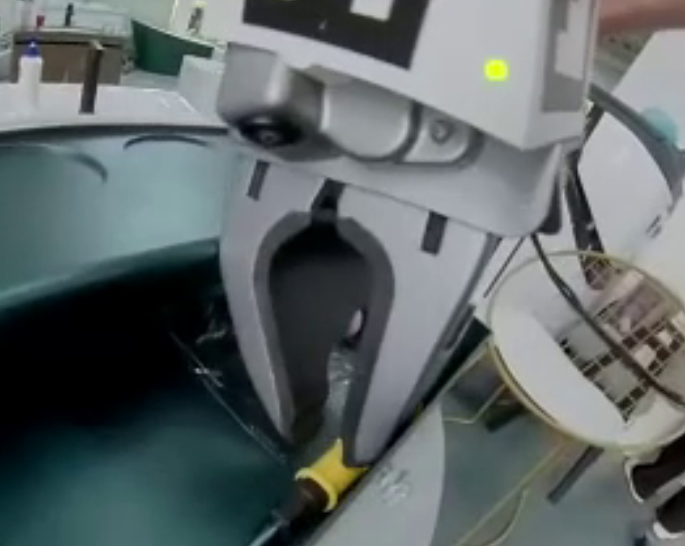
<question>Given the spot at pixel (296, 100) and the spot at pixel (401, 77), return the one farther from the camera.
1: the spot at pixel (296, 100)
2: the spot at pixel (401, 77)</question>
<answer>1</answer>
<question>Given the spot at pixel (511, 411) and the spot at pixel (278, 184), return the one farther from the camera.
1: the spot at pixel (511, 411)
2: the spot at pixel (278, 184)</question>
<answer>1</answer>
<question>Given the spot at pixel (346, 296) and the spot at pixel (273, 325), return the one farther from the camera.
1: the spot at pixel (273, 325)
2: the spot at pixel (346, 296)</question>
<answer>2</answer>
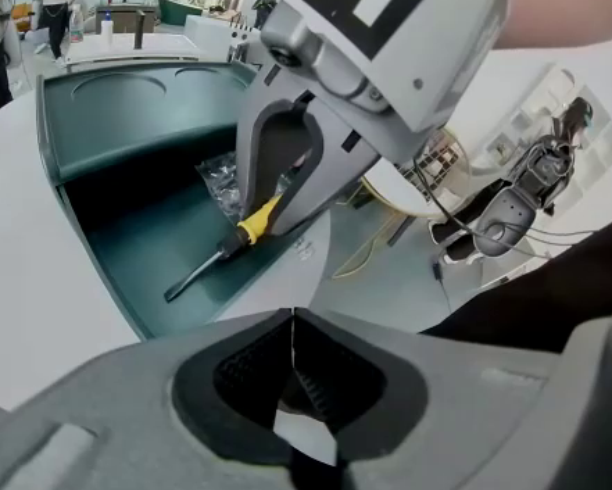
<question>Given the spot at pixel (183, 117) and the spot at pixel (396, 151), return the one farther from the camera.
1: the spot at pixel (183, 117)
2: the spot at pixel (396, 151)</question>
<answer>1</answer>
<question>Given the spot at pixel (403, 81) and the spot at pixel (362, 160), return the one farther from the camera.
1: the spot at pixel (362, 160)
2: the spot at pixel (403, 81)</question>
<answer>1</answer>
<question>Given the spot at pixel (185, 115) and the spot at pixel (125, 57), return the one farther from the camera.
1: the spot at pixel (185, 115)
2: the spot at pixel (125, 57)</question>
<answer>2</answer>
